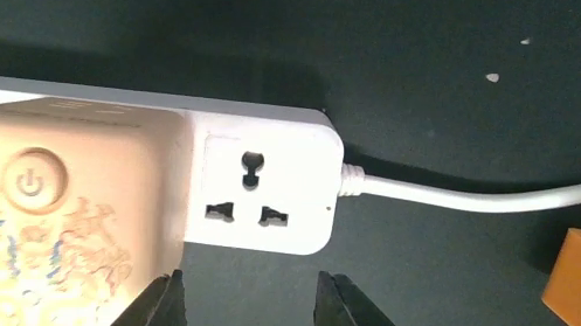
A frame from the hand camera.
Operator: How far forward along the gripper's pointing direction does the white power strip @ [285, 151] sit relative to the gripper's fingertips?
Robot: approximately 6.8 cm
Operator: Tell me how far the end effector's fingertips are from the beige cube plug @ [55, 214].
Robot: approximately 4.7 cm
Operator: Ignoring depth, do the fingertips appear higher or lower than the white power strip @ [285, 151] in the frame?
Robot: lower
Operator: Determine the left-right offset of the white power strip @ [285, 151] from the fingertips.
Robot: right 1.3 cm
